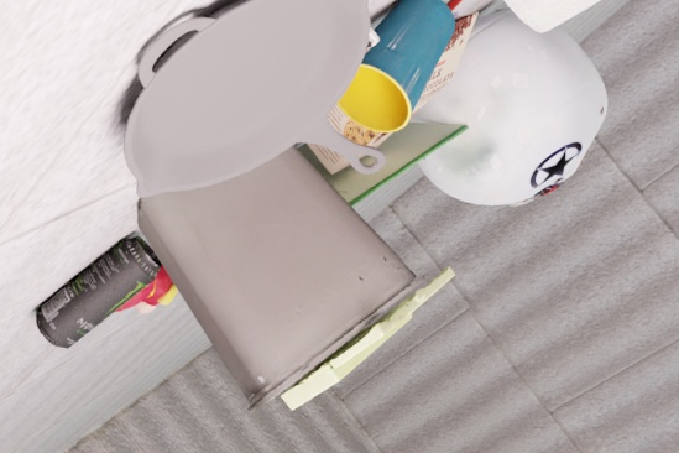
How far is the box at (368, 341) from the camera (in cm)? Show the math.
Edge pixels: (286, 406), (454, 275)
Real span ≈ 20.5 cm
Span in the image = √((454 - 286)² + (406 - 275)²) = 213 px
Focal length ≈ 1130 px
Distance = focal length · real span / span in the image = 1130 · 20.5 / 213 = 108.8 cm
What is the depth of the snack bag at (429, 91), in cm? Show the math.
Edge pixels: (314, 156), (480, 13)
Real span ≈ 23.4 cm
Span in the image = √((480 - 314)² + (156 - 13)²) = 219 px
Distance = focal length · real span / span in the image = 1130 · 23.4 / 219 = 120.7 cm
